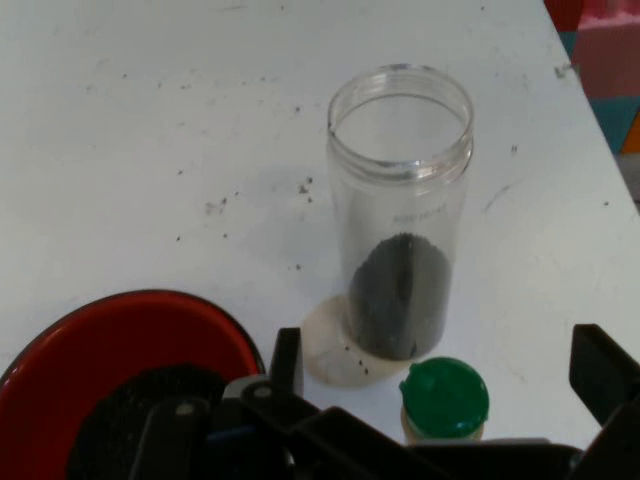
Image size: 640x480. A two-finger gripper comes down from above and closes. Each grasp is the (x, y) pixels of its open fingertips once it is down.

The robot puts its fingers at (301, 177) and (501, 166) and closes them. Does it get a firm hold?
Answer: Yes

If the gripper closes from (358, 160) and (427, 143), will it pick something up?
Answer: No

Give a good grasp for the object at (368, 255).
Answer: [[309, 161], [493, 160]]

